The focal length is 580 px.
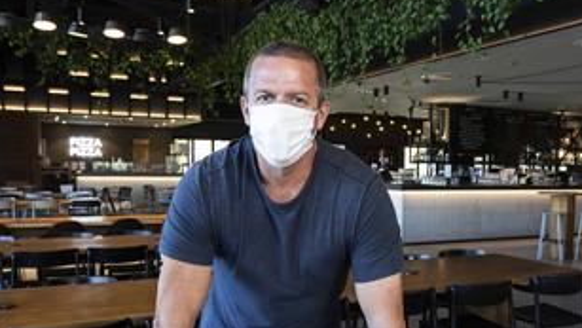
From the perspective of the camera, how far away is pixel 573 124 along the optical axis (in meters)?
13.8

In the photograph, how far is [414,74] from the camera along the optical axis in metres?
8.50

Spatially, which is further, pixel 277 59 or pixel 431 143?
pixel 431 143

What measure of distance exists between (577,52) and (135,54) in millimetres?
7004

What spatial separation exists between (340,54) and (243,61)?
2.93 m

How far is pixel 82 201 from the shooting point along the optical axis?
31.7 ft

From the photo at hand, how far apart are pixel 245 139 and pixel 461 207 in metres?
8.50

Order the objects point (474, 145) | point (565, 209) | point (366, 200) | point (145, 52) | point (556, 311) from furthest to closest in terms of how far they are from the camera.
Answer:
point (474, 145) > point (145, 52) > point (565, 209) > point (556, 311) > point (366, 200)

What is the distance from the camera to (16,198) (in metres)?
10.2

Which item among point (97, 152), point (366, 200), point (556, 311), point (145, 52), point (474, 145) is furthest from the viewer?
point (97, 152)

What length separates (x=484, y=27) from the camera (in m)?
5.61

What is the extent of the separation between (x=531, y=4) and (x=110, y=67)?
7.29m

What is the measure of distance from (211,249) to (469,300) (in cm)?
226

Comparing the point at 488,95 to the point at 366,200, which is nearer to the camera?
the point at 366,200

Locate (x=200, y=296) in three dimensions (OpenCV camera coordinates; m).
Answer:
(-0.22, 0.34, 1.49)

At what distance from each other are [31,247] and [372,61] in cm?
440

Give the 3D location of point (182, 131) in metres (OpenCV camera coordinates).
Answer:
(-2.60, -0.78, 14.87)

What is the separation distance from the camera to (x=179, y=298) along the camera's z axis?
58.1 inches

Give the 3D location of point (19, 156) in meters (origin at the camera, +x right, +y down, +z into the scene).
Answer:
(-6.55, -0.16, 15.27)

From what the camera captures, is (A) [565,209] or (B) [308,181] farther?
(A) [565,209]

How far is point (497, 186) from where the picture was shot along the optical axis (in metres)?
9.74

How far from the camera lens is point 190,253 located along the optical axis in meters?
1.48

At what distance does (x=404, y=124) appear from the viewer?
16.4 meters
